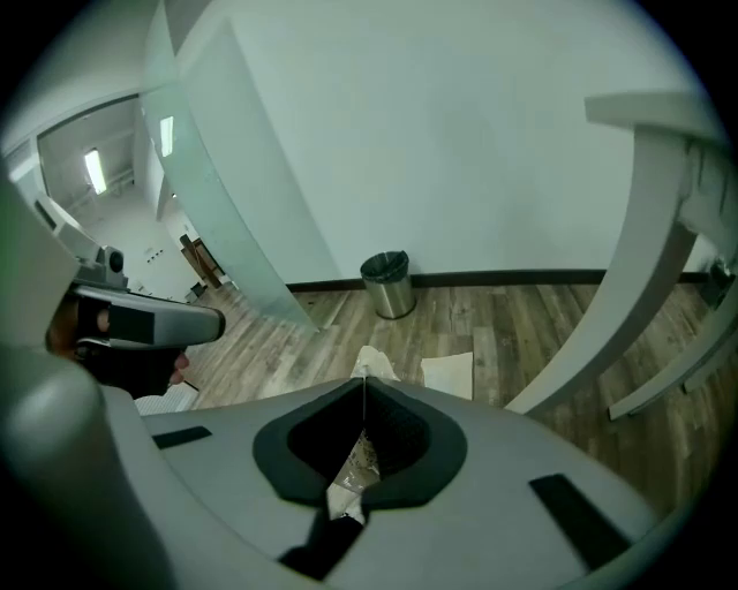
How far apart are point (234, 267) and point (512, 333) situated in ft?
5.336

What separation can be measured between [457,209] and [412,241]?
0.271m

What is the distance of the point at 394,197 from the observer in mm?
751

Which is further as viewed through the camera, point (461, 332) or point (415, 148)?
point (461, 332)

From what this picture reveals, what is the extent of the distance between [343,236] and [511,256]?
913mm

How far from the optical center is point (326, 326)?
1039mm

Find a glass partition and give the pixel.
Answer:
(218, 196)

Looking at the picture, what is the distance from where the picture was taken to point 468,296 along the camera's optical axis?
85.8 centimetres

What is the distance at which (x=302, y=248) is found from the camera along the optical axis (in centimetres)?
115.3

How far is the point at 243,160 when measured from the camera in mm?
826

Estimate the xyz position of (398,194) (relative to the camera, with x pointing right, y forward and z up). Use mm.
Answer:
(137, 733, 443)

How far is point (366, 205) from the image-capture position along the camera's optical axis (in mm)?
821

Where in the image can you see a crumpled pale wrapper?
(356,467)

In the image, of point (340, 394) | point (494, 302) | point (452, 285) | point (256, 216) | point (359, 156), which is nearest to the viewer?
point (340, 394)

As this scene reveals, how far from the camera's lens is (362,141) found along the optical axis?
2.038ft

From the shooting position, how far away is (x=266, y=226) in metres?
1.127

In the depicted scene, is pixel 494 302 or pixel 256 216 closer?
pixel 494 302

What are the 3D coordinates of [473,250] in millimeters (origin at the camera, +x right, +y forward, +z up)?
(522, 780, 200)

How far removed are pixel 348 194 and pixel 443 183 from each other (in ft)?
1.479
